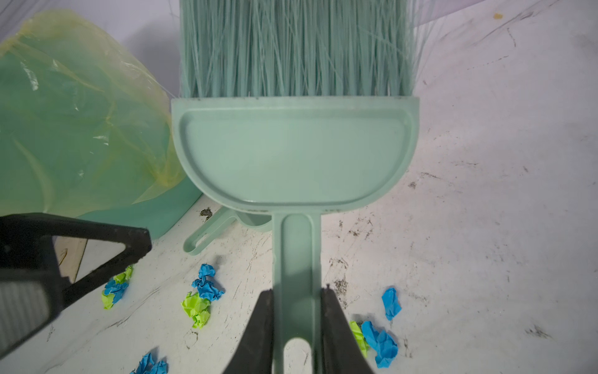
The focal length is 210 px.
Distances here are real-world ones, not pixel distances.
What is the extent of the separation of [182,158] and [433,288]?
23.8 centimetres

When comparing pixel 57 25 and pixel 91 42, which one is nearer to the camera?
pixel 57 25

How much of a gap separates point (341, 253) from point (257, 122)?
0.659 feet

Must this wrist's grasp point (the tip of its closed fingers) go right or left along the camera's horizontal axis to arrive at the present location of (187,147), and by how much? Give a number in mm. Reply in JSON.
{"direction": "left", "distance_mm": 48}

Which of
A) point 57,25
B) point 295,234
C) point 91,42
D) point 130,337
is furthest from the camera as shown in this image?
point 130,337

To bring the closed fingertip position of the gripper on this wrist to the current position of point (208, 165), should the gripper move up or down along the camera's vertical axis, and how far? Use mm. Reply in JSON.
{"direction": "up", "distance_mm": 57}

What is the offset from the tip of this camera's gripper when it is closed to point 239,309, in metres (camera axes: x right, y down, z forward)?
(-0.071, 0.106, 0.178)

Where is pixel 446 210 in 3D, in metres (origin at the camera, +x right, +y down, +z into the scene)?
(0.162, 0.030, 0.225)

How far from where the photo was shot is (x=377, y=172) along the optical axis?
96 mm

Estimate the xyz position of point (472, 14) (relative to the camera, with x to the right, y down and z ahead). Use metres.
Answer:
(0.270, -0.238, 0.320)

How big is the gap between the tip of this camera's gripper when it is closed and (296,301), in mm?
4

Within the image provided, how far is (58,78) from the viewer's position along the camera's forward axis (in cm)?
20.8

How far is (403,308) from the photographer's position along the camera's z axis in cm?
20.5

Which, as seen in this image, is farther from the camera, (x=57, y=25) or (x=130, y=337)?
(x=130, y=337)

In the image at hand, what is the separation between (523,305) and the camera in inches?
6.84

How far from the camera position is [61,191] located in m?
0.233

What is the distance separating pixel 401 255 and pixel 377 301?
2.04 inches

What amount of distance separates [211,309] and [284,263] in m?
0.260

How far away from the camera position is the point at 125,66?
0.259m

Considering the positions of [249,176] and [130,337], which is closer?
[249,176]

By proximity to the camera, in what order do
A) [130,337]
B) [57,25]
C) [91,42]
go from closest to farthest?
[57,25], [91,42], [130,337]

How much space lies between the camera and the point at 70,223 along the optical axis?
0.442 ft

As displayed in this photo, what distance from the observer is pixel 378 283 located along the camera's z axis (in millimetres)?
222

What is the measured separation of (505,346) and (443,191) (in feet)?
0.431

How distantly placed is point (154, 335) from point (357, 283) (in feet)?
1.005

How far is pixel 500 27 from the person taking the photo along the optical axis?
0.291m

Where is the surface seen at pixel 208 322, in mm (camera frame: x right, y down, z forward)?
(-117, 178, 282)
